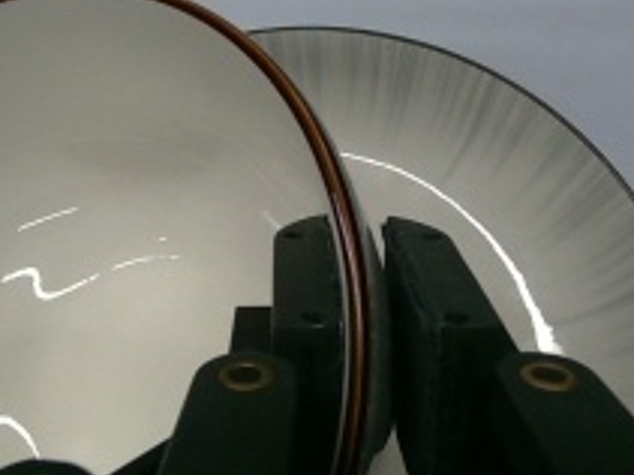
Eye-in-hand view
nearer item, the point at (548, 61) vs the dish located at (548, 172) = The dish located at (548, 172).
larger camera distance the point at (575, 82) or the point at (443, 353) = The point at (575, 82).
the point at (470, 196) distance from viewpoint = 6.7 in.
